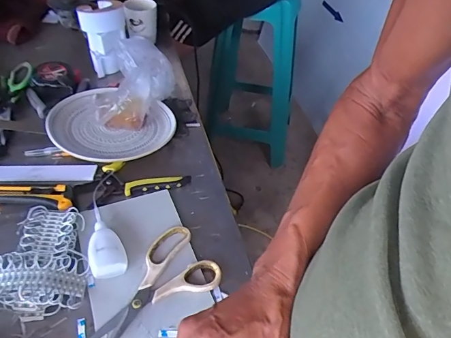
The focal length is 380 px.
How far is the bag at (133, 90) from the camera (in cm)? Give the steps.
Endpoints: (144, 37), (115, 128)
Actual size ≈ 17.3 cm
Size in the image = √((144 − 115)² + (128 − 37)²) = 96 px
Distance = focal length × actual size ÷ size in the image = 380 × 17.3 ÷ 96 = 68.5 cm
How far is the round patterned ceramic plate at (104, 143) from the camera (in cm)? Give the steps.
Endpoints: (45, 125), (176, 125)
Actual size ≈ 22.6 cm
Size in the image = 176 − 45 = 131 px
Distance = focal length × actual size ÷ size in the image = 380 × 22.6 ÷ 131 = 65.6 cm
